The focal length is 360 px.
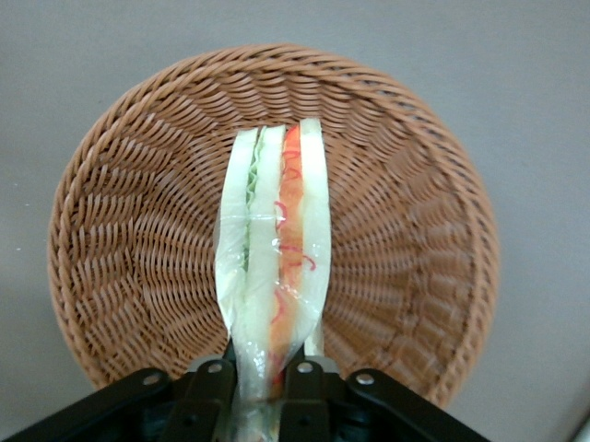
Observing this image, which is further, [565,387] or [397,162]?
[565,387]

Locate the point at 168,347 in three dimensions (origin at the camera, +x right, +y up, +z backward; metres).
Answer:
(-0.104, -0.098, -0.288)

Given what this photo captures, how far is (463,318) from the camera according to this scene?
0.765 ft

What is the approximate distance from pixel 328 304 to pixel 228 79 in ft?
0.568

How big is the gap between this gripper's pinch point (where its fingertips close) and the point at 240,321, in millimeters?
35

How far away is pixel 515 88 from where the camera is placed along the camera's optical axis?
0.840 ft

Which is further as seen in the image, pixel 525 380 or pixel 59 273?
pixel 525 380

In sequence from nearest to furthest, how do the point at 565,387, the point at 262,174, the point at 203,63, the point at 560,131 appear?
the point at 262,174 < the point at 203,63 < the point at 560,131 < the point at 565,387

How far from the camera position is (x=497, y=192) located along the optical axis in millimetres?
271

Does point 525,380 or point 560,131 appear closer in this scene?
point 560,131

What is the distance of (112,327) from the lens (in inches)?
10.31

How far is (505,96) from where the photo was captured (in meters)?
0.257

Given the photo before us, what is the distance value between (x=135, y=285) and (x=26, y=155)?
0.431 ft

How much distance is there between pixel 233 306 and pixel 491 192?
0.739 feet

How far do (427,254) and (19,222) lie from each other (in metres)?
0.319

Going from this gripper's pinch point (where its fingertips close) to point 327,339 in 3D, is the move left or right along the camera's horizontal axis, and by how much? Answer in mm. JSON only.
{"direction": "right", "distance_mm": 36}

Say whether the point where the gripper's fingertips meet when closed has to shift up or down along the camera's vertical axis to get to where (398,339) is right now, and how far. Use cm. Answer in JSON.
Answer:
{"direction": "down", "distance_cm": 3.5}

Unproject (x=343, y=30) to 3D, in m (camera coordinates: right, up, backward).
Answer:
(0.033, 0.139, -0.252)

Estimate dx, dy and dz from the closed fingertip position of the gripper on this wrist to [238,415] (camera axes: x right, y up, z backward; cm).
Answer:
(-0.8, -1.1, 4.4)

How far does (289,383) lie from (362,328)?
18.0cm

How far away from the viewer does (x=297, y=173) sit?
16.4 cm

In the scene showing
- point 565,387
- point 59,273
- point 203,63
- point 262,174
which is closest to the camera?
point 262,174

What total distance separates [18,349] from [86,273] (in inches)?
5.19

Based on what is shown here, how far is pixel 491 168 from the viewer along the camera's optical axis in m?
0.267

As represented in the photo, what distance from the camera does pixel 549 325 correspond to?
0.952 feet

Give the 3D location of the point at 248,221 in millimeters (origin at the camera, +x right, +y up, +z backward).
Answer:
(-21, 2, -153)

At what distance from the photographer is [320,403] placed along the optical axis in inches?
3.66
